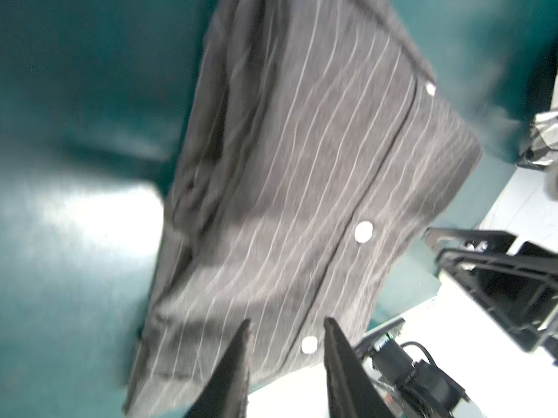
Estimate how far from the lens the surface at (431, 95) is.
5.0 in
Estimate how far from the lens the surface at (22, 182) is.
3.4 in
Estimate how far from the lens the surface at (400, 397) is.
16.3 in
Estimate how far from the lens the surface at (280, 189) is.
4.3 in
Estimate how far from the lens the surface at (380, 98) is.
4.4 in
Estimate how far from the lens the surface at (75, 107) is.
3.3 in
